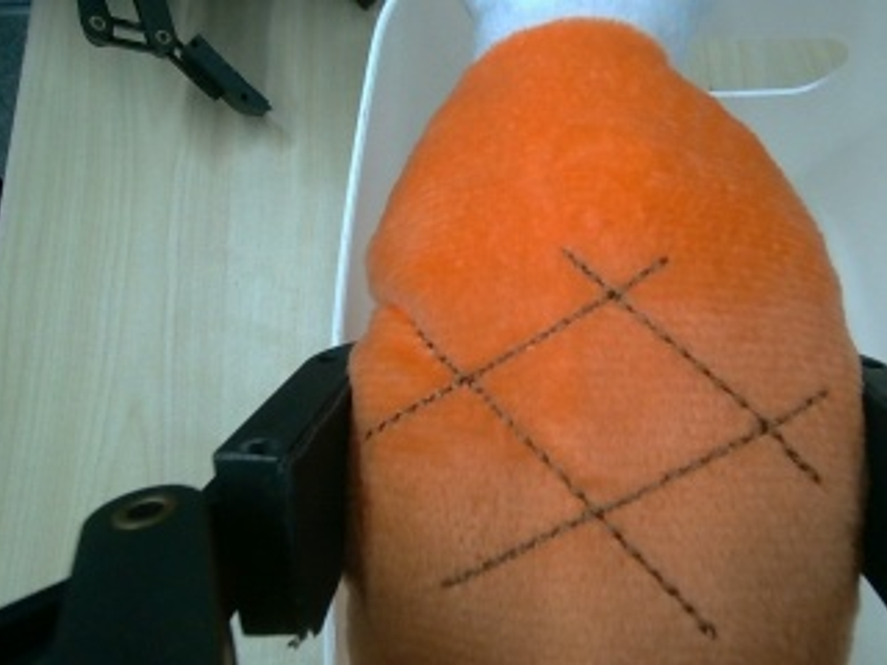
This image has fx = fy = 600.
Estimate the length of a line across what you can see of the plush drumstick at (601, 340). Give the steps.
Real span ≈ 6.4 cm
Endpoints: (361, 340), (849, 340)
Apparent span = 849 - 361 = 488 px
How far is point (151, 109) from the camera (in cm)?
29.8
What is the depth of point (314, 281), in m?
0.278
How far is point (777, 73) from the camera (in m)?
0.307
